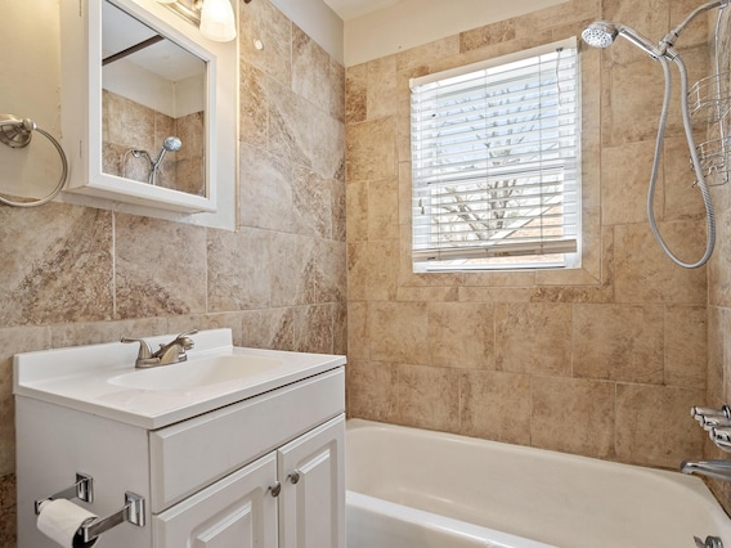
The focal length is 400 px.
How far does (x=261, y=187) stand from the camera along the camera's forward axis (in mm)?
1691

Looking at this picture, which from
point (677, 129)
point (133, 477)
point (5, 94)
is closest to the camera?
point (133, 477)

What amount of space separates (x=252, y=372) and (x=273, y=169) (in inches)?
36.1

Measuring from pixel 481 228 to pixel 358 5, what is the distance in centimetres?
136

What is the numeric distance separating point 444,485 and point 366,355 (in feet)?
2.38

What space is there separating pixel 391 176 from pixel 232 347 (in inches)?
48.0

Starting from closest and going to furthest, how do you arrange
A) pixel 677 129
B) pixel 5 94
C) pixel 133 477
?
pixel 133 477 → pixel 5 94 → pixel 677 129

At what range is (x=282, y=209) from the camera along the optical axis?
70.8 inches

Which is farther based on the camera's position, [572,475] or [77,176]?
[572,475]

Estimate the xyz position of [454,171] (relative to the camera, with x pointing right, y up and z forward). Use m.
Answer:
(0.44, 0.51, 2.01)

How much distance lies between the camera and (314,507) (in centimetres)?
108

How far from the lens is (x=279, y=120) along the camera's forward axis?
1.80 m

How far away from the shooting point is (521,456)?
178 cm

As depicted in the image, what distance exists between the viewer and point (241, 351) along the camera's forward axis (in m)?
1.40

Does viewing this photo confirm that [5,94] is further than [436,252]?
No

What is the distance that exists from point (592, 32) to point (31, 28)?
1636 mm

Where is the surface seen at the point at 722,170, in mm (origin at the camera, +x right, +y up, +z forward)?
(1122, 326, 1301)

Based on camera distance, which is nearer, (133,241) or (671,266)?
(133,241)

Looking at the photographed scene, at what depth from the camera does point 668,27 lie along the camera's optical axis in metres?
1.62

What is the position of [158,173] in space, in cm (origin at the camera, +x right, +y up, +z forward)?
(-62, 31, 120)

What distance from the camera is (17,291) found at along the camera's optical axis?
0.94 m

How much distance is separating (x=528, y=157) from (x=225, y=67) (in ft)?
4.39

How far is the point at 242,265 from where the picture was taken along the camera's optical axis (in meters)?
1.58
